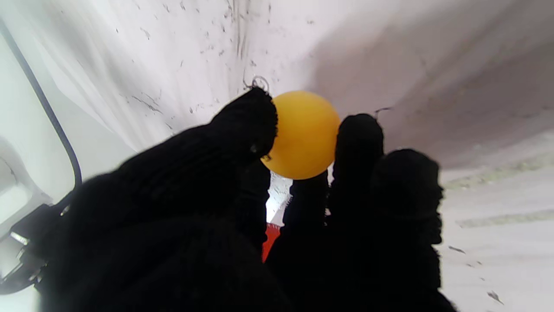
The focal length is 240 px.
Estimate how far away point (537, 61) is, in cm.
8.3
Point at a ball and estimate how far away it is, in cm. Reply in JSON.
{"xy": [301, 157], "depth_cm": 11.3}
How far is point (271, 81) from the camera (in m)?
0.17
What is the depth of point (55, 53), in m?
0.40
